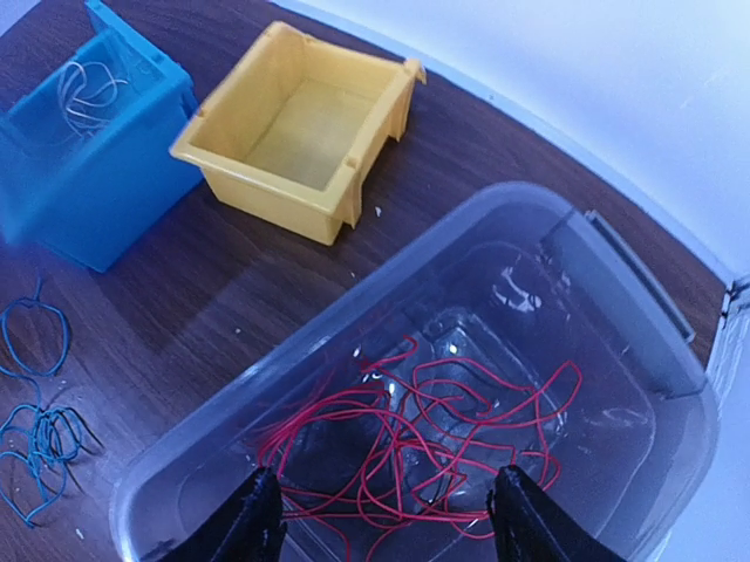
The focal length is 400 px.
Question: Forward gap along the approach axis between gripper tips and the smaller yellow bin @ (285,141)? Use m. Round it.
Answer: 0.27 metres.

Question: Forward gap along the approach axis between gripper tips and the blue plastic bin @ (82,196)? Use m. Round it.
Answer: 0.14 metres.

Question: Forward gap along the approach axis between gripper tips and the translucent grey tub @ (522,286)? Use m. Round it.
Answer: 0.13 metres.

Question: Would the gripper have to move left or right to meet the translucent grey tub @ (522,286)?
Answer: Right.

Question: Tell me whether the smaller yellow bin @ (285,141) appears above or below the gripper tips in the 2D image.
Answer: Above.

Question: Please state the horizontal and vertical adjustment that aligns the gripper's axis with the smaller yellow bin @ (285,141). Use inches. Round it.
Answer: Left by 3 inches, up by 3 inches.

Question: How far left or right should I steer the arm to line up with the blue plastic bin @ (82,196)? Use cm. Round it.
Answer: Left by 19 centimetres.

